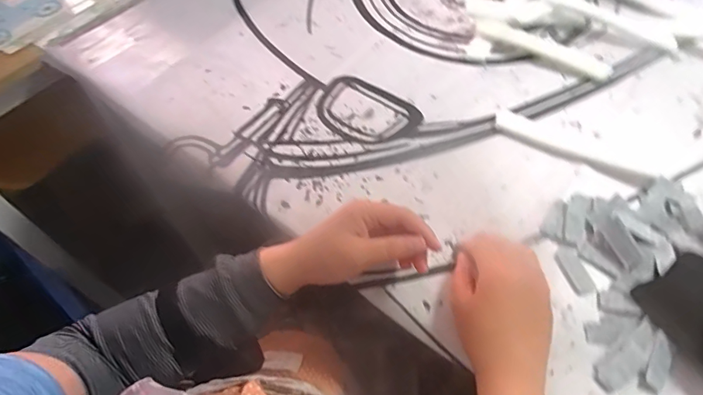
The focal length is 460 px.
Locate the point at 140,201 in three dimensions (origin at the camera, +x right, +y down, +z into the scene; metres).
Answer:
(-0.573, 0.010, 1.255)

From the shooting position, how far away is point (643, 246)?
1.481 ft

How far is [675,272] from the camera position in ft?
1.409

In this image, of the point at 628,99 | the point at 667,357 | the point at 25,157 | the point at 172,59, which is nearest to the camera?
the point at 667,357

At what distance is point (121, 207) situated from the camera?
49.00 inches

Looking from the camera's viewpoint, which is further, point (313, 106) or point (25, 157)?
point (25, 157)

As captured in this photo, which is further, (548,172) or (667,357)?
(548,172)

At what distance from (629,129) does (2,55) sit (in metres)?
0.873

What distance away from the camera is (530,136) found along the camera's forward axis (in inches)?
21.90

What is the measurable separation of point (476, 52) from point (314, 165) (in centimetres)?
27.9

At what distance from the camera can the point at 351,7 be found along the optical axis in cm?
70.0

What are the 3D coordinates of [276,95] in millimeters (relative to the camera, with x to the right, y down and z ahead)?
(-98, -133, 600)

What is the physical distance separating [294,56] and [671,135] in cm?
48.7

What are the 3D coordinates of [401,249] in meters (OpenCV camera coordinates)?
(0.044, 0.045, 0.402)

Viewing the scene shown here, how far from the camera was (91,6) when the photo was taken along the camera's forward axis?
73.6 centimetres

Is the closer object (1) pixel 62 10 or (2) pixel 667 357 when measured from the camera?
(2) pixel 667 357

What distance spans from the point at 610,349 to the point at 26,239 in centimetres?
94.8

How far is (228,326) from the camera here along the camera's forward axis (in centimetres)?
44.0

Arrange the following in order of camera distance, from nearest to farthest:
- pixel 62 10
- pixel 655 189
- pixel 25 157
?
1. pixel 655 189
2. pixel 62 10
3. pixel 25 157

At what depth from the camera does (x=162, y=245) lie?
52.09 inches

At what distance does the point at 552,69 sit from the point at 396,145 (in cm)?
25.4

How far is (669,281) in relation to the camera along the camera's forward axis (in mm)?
428

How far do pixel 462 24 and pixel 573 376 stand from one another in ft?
1.601
